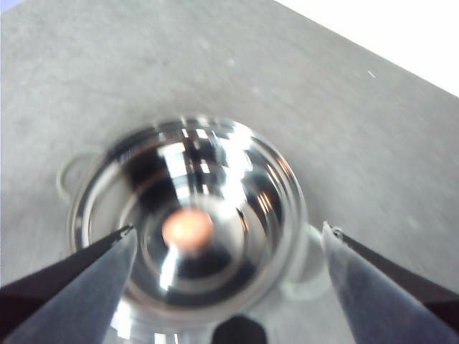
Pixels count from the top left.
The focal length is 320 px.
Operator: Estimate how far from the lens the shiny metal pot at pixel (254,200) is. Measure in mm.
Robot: 400
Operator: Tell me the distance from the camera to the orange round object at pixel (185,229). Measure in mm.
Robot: 355
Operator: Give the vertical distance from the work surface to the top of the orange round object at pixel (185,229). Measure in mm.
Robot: 95
